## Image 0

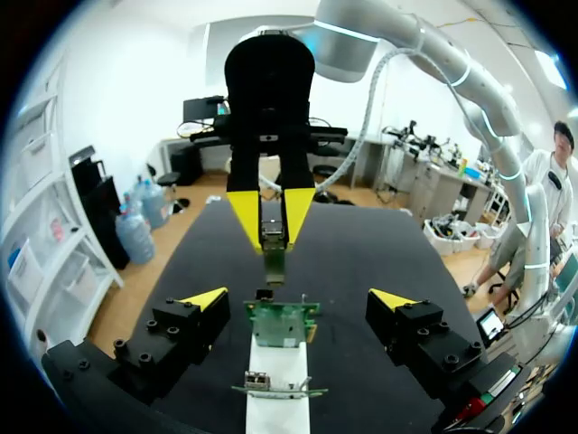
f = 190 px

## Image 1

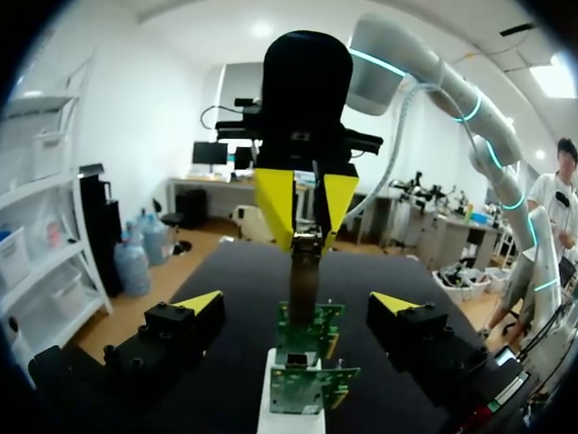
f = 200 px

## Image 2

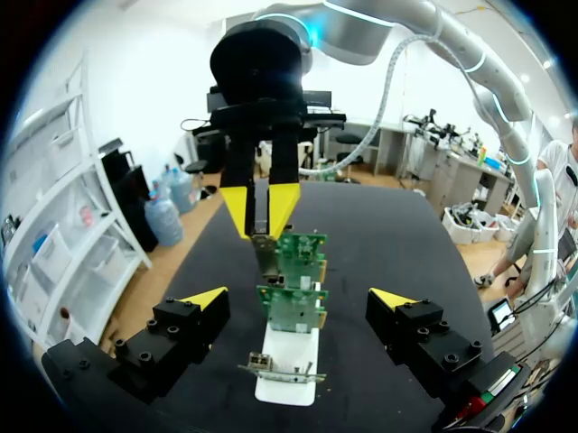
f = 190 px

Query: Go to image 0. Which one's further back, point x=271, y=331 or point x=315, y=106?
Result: Point x=315, y=106
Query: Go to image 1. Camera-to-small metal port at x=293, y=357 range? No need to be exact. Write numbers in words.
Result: Eleven centimetres
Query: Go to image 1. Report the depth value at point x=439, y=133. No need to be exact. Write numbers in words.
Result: Two hundred twenty-six centimetres
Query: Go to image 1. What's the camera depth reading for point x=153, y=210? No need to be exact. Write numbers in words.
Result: Two hundred five centimetres
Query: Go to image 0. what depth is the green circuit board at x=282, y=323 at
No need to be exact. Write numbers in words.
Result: Seventeen centimetres
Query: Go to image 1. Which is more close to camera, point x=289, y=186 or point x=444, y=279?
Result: Point x=289, y=186
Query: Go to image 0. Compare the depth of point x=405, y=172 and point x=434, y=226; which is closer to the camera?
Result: Point x=434, y=226
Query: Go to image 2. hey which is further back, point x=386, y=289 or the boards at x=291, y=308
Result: Point x=386, y=289
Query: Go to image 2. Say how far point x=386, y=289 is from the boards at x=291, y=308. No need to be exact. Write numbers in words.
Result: Twenty-two centimetres
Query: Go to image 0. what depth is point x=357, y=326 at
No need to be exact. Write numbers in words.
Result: Twenty-seven centimetres
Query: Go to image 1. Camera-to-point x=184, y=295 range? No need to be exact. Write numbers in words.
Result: Thirty-five centimetres
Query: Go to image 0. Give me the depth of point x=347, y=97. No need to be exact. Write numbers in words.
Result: Two hundred sixteen centimetres
